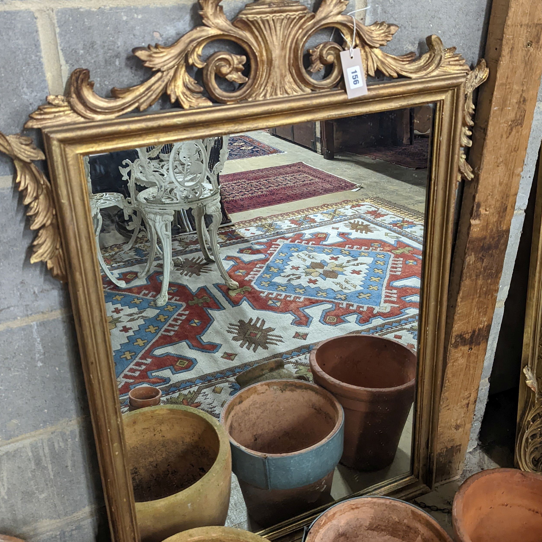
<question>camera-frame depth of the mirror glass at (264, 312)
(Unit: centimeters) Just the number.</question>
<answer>127.2</answer>
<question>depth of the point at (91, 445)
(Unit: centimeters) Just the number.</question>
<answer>109.3</answer>
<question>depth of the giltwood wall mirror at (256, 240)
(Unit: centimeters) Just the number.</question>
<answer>123.2</answer>
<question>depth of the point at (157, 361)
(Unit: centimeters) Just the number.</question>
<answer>117.9</answer>
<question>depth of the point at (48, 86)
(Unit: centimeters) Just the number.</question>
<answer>92.0</answer>
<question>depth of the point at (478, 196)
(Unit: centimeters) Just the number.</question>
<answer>121.1</answer>
